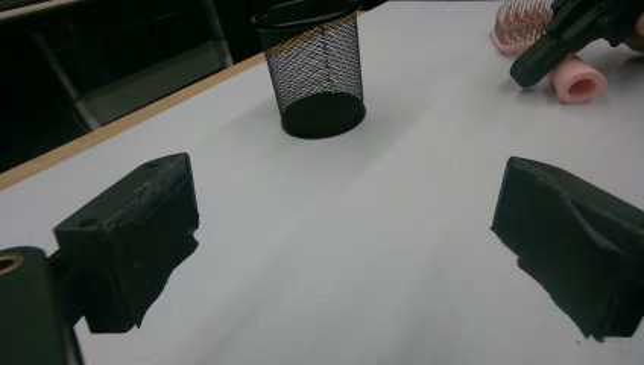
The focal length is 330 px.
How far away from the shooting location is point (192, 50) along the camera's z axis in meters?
1.754

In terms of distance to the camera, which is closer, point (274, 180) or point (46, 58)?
point (274, 180)

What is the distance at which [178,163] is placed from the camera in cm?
9.2

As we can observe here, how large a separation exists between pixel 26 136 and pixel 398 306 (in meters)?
1.676

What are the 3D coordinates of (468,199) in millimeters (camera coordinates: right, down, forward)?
(94, 11, 211)

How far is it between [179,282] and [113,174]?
0.565 ft

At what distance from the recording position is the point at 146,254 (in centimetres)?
7.7

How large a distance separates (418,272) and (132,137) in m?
0.337

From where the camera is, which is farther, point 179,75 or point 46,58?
point 179,75

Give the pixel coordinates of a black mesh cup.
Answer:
[315,69]

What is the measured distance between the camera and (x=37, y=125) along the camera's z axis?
131.6cm

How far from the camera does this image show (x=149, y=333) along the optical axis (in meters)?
0.171

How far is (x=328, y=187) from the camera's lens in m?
0.242

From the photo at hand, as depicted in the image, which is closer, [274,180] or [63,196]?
[274,180]

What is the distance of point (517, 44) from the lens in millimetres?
375

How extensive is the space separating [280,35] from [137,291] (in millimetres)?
217

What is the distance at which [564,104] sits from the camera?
284 millimetres

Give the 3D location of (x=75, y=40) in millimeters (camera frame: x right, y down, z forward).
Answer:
(-1074, -619, 1423)
